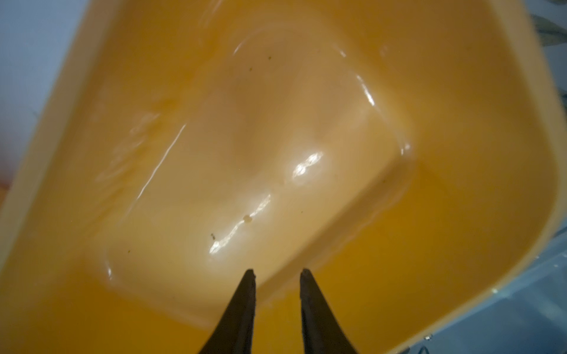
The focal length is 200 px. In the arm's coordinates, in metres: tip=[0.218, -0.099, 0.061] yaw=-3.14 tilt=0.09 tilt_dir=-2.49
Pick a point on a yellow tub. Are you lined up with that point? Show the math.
Yellow tub: pixel (341, 138)
Spot straight below the gripper: (269, 212)
Offset right in the image ≈ 0.046 m
Offset up in the image ≈ 0.051 m
Image right, in the arm's axes = (cos(yaw), sin(yaw)) = (cos(-3.14), sin(-3.14)) = (-1.000, -0.002)
Image up, in the arm's axes = (-sin(yaw), cos(yaw)) = (0.002, -1.000)
Move = offset right · image right + offset up · image up = 0.046 · (-1.000, -0.002) + 0.051 · (0.002, -1.000) = (-0.046, -0.051) m
Goal = tip + move = (0.218, -0.099) + (-0.046, -0.051) = (0.172, -0.150) m
Distance to move = √((-0.046)² + (-0.051)²) = 0.069 m
Lined up (within 0.02 m)? 0.069 ≥ 0.02, so no
